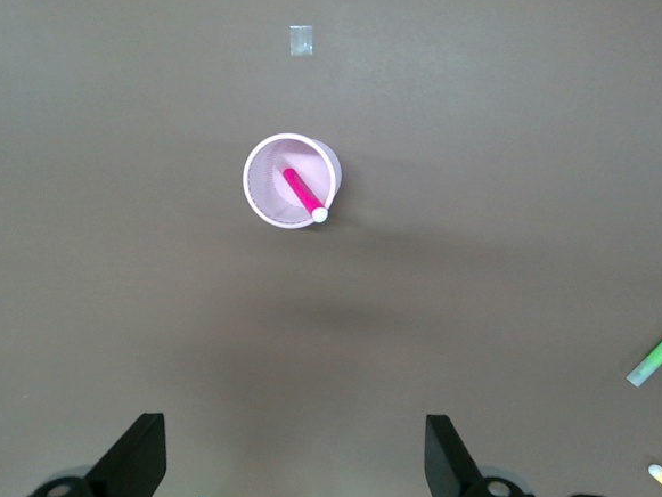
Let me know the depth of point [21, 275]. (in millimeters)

Around 595 mm.

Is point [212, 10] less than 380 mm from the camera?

Nope.

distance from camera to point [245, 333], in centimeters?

Around 57.7 cm.

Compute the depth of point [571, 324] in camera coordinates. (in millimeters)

Around 523 mm.

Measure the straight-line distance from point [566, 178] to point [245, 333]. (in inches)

Around 16.7 in.

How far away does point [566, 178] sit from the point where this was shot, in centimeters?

Around 48.4 cm.

